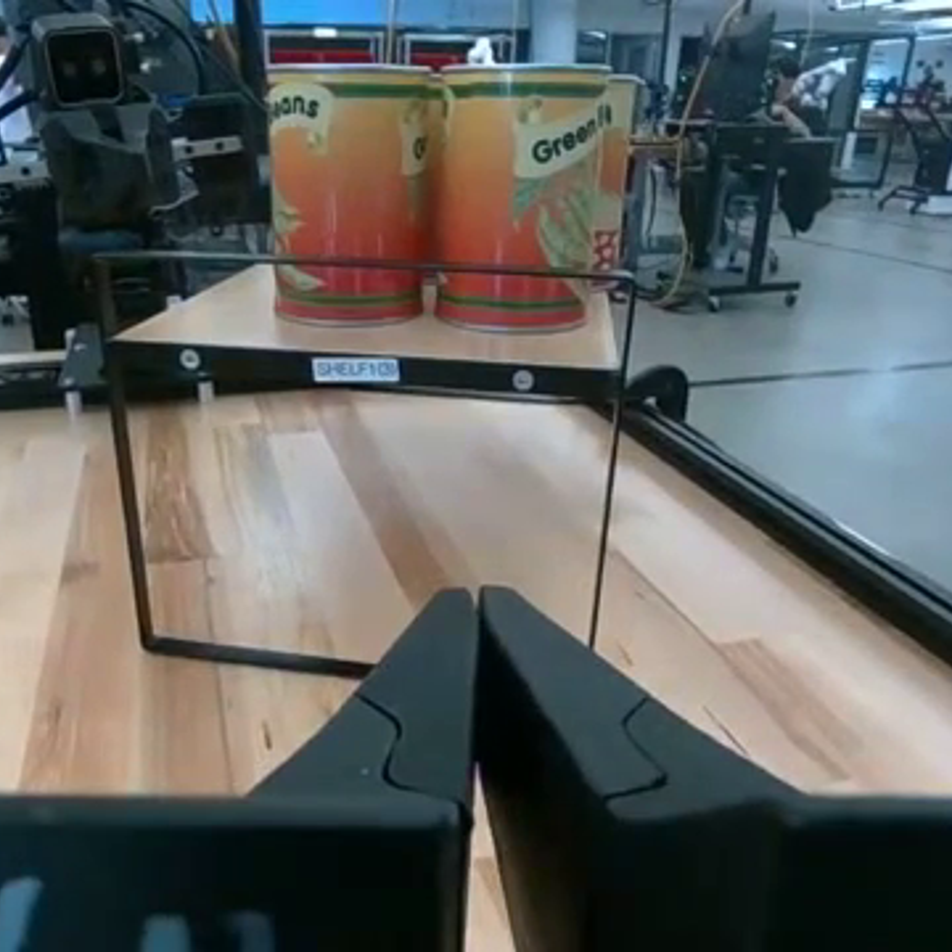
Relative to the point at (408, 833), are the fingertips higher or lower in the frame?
In the frame, the fingertips appear higher than the point at (408, 833).
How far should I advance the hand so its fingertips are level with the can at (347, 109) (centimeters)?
27.7 cm more.
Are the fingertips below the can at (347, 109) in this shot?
Yes.
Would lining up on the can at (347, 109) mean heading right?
No.
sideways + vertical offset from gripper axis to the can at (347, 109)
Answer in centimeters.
Move the gripper 2.8 cm to the left and 7.5 cm up.
